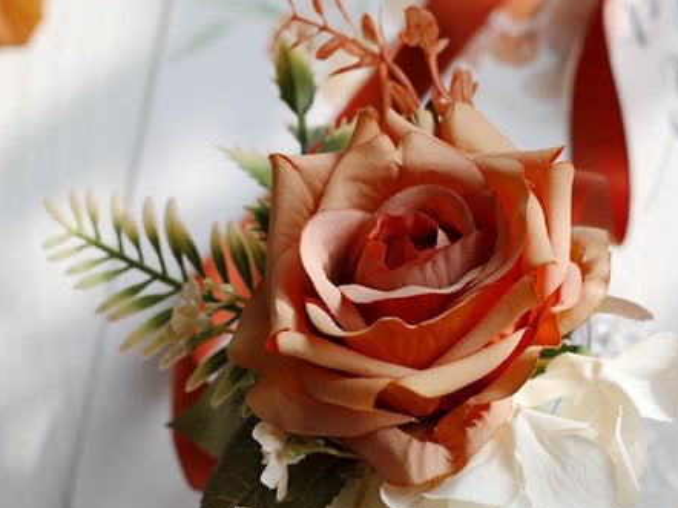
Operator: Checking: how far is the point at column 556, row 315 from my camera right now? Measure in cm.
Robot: 37.9 cm.
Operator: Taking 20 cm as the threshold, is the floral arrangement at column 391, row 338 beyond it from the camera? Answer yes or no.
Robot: Yes.
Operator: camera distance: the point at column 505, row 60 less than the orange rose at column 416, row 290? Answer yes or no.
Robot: No.
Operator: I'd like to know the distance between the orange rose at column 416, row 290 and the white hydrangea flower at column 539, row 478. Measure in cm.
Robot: 4.3 cm.
